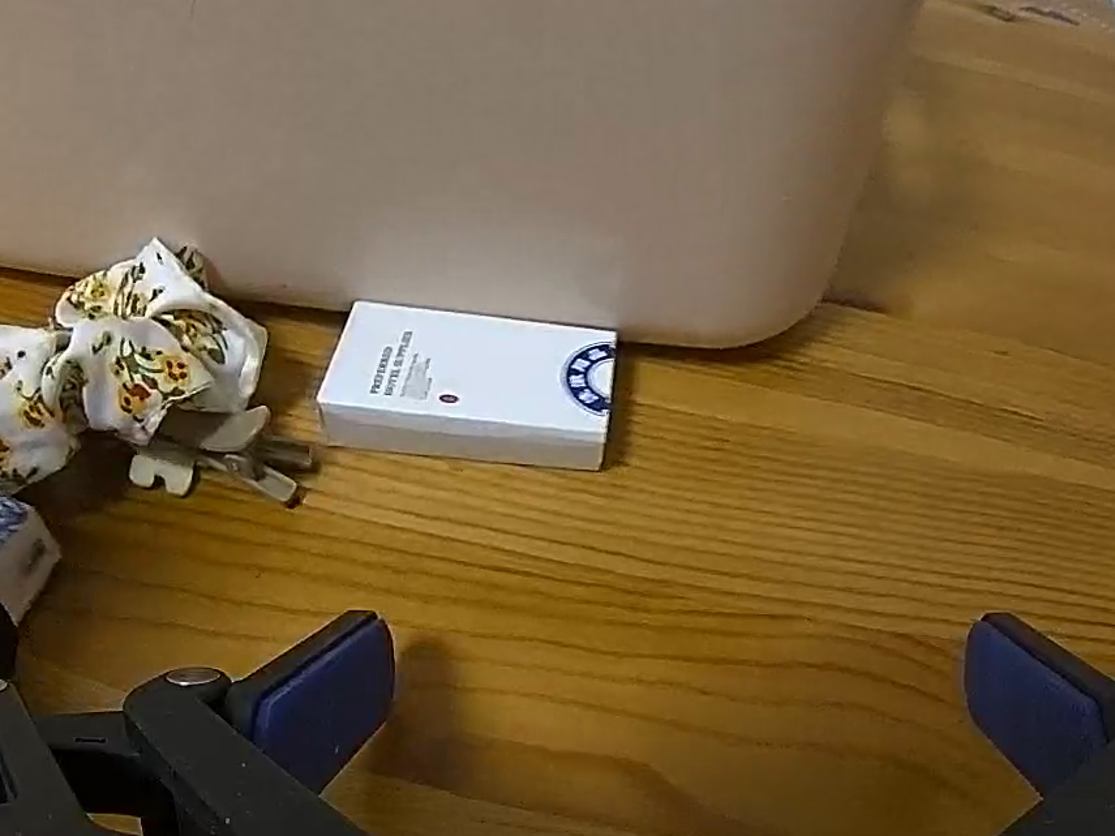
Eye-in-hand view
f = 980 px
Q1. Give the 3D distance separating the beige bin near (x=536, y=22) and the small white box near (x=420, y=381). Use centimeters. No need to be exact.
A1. 8cm

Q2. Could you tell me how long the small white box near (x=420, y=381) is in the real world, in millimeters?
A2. 60mm

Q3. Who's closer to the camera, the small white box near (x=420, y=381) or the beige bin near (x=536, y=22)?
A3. the beige bin

